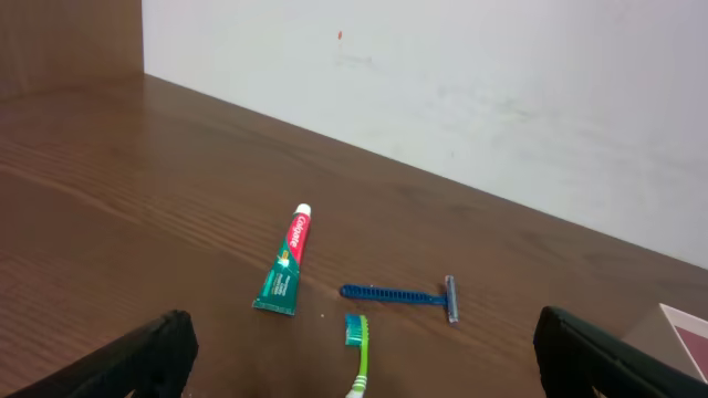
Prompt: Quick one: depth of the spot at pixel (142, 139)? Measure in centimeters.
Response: The spot at pixel (142, 139) sits about 47.4 centimeters away.

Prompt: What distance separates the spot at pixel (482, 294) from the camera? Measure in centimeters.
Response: It's about 38.5 centimeters away.

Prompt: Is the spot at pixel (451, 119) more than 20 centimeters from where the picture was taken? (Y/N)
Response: Y

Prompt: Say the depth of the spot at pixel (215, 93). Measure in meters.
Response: Roughly 0.654 meters.

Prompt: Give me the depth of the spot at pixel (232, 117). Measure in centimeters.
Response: About 60.5 centimeters.

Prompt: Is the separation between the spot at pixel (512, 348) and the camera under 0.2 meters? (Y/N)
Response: N

